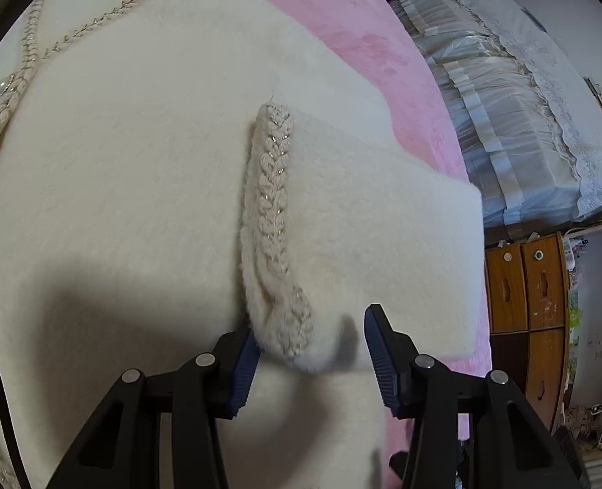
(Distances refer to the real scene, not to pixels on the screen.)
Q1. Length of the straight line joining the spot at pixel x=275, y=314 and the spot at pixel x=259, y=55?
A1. 0.17 m.

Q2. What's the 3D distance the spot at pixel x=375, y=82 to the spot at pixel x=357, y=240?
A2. 0.23 m.

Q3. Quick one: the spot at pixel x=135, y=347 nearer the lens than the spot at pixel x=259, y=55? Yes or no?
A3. Yes.

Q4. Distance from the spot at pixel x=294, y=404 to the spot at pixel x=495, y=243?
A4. 1.11 m.

